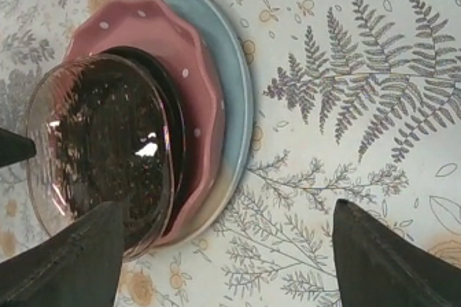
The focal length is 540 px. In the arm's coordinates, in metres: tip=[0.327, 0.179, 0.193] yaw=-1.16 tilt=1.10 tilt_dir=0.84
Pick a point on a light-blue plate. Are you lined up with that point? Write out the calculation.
Light-blue plate: pixel (187, 2)
Going straight down, the gripper lands at: (445, 198)
Offset right in the picture ≈ -0.172 m
Offset up in the picture ≈ 0.138 m
Picture right, in the arm's axes = (cos(yaw), sin(yaw)) = (cos(-1.16), sin(-1.16)) = (0.399, -0.917)
Picture up, in the arm's axes = (-sin(yaw), cos(yaw)) = (0.917, 0.399)
Move = offset right × picture right + offset up × picture up = -0.172 × (0.399, -0.917) + 0.138 × (0.917, 0.399) = (0.058, 0.213) m
Goal = tip + move = (0.327, 0.179) + (0.058, 0.213) = (0.385, 0.392) m
Length of the move = √(0.058² + 0.213²) = 0.221 m
Lined up (within 0.02 m)? 0.221 ≥ 0.02, so no
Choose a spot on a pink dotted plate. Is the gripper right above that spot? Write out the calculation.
Pink dotted plate: pixel (142, 22)
Going straight down, the gripper lands at: (445, 198)
Offset right in the picture ≈ -0.217 m
Offset up in the picture ≈ 0.131 m
Picture right, in the arm's axes = (cos(yaw), sin(yaw)) = (cos(-1.16), sin(-1.16)) = (0.399, -0.917)
Picture up, in the arm's axes = (-sin(yaw), cos(yaw)) = (0.917, 0.399)
Move = offset right × picture right + offset up × picture up = -0.217 × (0.399, -0.917) + 0.131 × (0.917, 0.399) = (0.034, 0.251) m
Goal = tip + move = (0.327, 0.179) + (0.034, 0.251) = (0.361, 0.430) m
Length of the move = √(0.034² + 0.251²) = 0.253 m
Lined up (within 0.02 m)? 0.253 ≥ 0.02, so no
